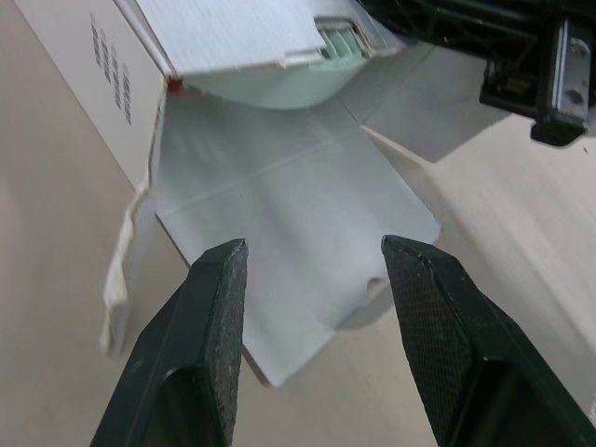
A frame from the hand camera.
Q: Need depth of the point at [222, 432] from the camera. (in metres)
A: 0.066 metres.
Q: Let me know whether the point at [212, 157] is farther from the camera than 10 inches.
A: Nope
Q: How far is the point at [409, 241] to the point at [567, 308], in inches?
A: About 10.6 inches, straight-line.
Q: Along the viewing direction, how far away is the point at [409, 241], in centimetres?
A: Roughly 9.5 centimetres.
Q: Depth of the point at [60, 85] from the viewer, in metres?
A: That's 0.160 metres.
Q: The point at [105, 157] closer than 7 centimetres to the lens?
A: Nope
